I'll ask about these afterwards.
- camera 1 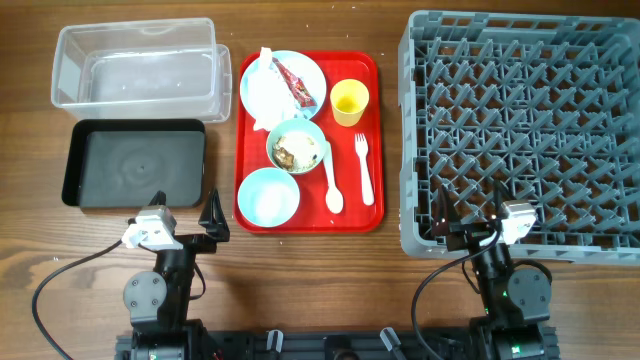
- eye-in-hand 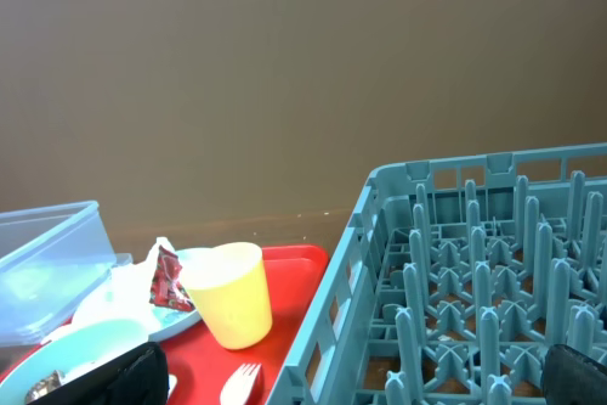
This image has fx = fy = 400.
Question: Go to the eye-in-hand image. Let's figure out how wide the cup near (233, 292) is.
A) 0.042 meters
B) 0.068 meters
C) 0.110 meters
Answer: B

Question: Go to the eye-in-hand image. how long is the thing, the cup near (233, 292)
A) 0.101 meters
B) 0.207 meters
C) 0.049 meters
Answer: A

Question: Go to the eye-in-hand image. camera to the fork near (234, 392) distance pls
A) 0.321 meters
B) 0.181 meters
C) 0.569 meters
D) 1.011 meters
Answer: A

